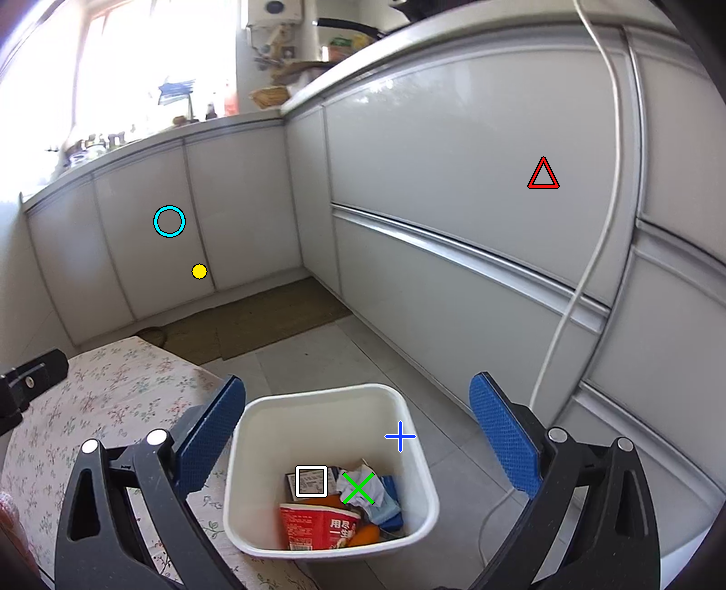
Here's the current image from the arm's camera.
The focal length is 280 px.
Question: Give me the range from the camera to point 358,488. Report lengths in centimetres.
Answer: 37.3 centimeters

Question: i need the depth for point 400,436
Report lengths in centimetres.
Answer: 33.1 centimeters

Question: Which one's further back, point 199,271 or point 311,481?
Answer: point 199,271

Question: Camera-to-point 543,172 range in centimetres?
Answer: 24.8 centimeters

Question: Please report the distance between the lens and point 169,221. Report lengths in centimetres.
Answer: 85.6 centimeters

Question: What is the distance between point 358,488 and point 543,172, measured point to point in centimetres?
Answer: 51.3 centimeters

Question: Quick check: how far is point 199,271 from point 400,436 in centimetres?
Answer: 101.5 centimeters

